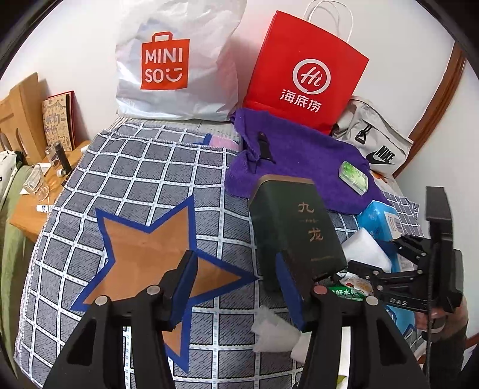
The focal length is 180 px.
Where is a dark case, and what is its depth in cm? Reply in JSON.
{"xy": [290, 217], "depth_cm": 17.7}
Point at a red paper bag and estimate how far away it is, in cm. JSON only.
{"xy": [307, 73], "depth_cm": 28.4}
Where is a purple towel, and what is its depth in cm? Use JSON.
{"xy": [301, 151], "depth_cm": 36.8}
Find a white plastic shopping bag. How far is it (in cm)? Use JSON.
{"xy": [177, 69], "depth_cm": 21.4}
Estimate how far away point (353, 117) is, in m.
0.37
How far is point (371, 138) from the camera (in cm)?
38.0
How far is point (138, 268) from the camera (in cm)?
16.4
